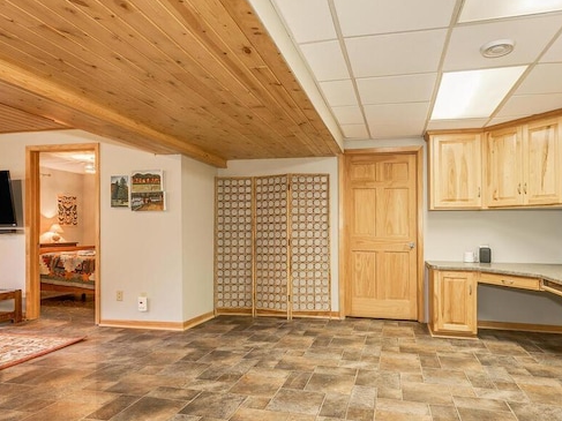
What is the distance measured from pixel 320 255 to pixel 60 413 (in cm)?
327

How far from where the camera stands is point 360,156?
490cm

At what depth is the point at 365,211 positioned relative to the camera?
483 centimetres

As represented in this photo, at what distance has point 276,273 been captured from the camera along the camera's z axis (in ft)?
16.6

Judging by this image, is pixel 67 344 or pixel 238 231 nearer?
pixel 67 344

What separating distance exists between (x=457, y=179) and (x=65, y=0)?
3.84 metres

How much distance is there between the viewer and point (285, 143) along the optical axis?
436 centimetres

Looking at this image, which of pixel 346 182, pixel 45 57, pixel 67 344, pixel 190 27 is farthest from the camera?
pixel 346 182

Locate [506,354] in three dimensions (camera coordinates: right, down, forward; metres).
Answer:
(2.17, 1.39, 3.22)

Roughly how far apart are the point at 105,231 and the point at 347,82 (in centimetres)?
356

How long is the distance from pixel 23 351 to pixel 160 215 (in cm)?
192

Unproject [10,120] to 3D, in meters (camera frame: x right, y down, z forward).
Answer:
(-3.21, -1.06, 4.77)

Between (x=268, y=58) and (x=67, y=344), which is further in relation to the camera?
(x=67, y=344)

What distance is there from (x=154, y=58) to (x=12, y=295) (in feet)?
14.0

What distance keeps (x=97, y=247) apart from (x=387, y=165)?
3880 mm

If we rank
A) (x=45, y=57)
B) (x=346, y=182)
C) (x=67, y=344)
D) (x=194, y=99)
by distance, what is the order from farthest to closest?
(x=346, y=182) → (x=67, y=344) → (x=194, y=99) → (x=45, y=57)

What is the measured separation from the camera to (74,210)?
30.6 feet

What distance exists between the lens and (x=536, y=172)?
139 inches

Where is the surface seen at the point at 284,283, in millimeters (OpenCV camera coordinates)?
(62, 1021, 5018)

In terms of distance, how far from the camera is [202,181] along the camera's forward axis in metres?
5.09

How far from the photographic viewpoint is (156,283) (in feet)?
15.0

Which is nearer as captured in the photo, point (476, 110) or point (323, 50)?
point (323, 50)

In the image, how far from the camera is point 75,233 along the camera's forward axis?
30.7 ft
